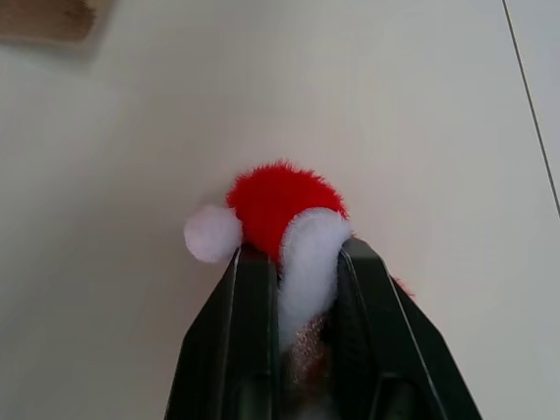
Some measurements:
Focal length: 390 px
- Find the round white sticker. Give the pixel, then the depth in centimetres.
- This photo doesn't show any round white sticker.
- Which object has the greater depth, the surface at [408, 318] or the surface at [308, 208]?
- The surface at [308, 208]
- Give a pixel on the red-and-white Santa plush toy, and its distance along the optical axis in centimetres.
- [283, 210], 8.4cm
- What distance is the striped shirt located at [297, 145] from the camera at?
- I can't tell, because I don't see any striped shirt.
